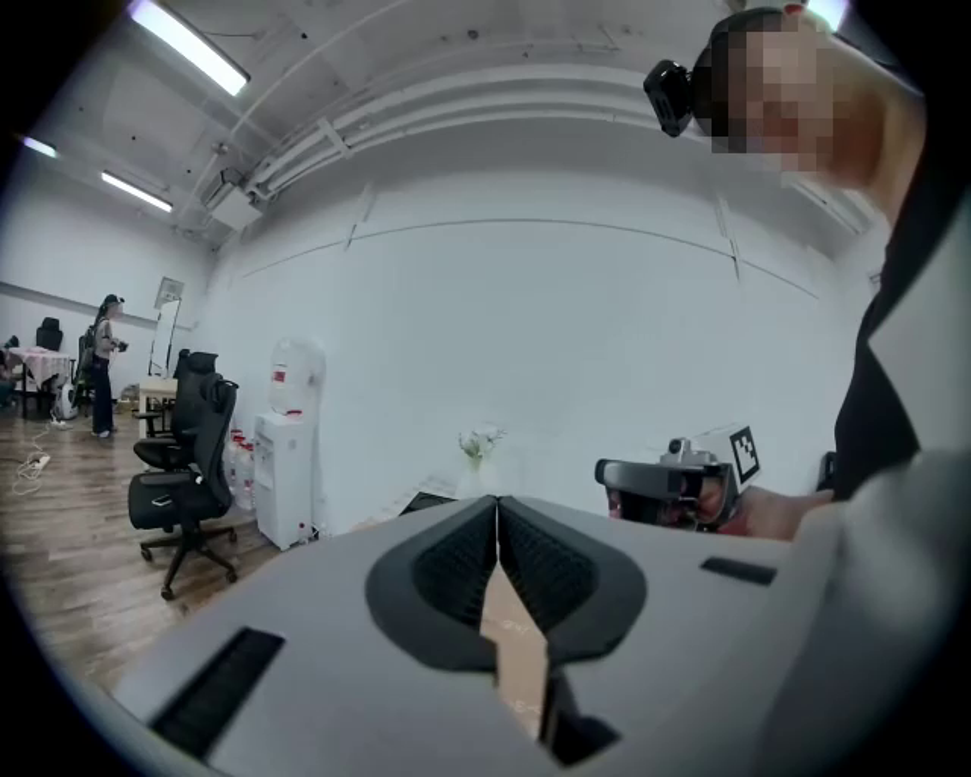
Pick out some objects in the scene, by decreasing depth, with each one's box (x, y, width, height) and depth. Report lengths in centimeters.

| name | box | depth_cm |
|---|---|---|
| white water dispenser | [253, 338, 72, 211] | 107.9 |
| white flower vase | [455, 457, 46, 42] | 83.8 |

